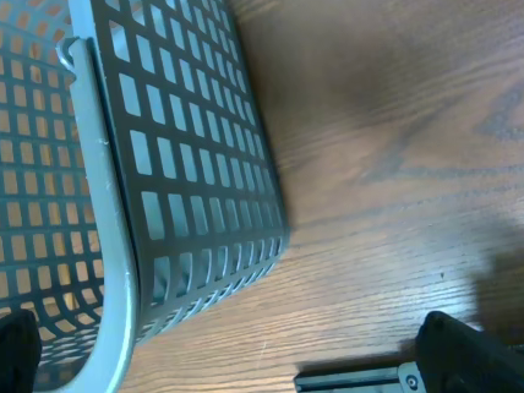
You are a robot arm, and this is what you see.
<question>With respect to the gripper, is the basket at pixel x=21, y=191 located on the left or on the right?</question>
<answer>left</answer>
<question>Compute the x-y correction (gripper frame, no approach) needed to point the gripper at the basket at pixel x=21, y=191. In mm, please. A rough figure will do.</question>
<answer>left by 183, then down by 84</answer>
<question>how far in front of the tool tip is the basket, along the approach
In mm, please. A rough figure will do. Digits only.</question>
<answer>250</answer>
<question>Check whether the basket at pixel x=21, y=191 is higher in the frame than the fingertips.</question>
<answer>yes</answer>
